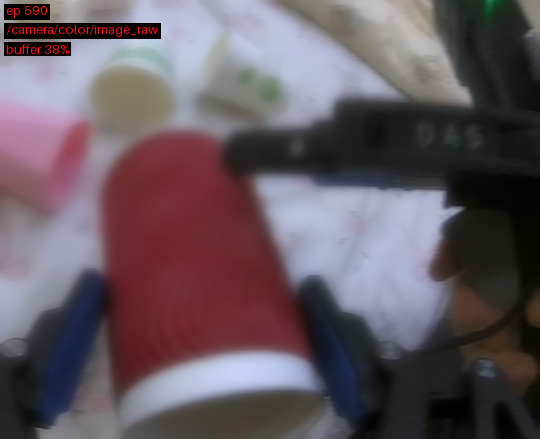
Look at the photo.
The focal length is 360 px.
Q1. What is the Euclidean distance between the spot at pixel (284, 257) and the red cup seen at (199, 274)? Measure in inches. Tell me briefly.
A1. roughly 7.5 in

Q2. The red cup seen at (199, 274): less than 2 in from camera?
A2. no

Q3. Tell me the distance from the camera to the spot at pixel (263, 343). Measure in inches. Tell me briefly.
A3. I'd say 3.4 in.

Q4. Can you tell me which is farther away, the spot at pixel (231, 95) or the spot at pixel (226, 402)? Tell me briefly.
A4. I'd go with the spot at pixel (231, 95).

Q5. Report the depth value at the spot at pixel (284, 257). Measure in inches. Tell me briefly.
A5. Its depth is about 11.2 in.

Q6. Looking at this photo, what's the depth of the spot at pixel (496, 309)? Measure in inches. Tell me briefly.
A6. Looks like 5.1 in.

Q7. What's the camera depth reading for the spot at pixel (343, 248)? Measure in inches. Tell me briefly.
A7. About 12.3 in from the camera.

